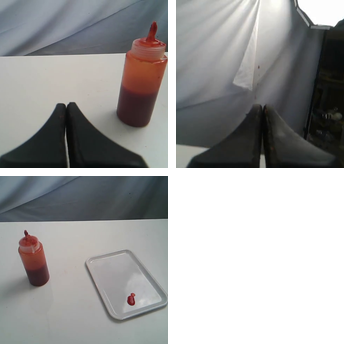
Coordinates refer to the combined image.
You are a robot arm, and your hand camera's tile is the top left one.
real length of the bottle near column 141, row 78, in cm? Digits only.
20.6
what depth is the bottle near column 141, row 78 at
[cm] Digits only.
30.7
